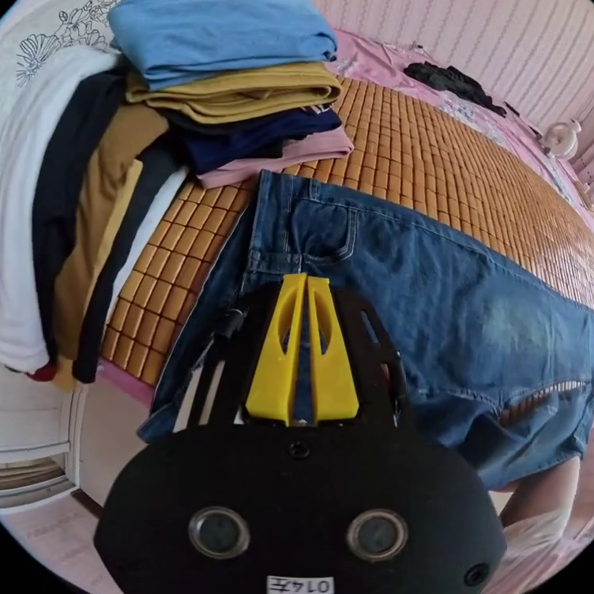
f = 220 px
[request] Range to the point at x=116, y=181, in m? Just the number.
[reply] 0.155
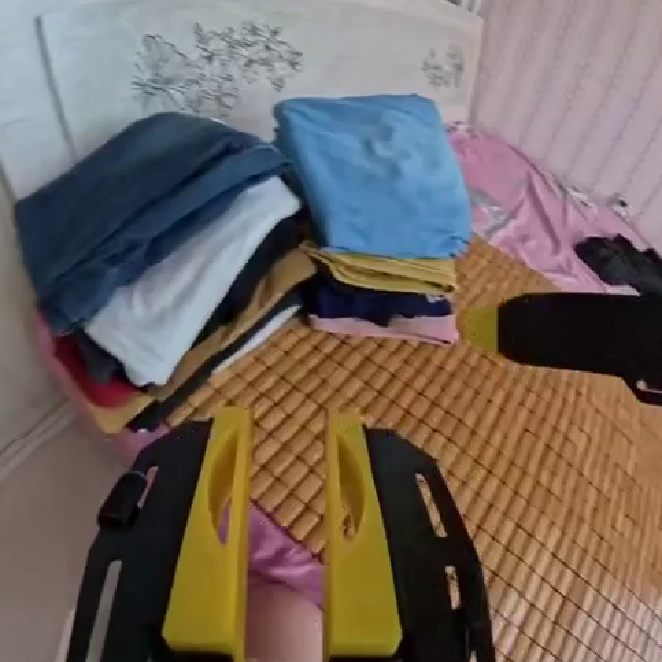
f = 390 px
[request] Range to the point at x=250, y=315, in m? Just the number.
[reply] 0.520
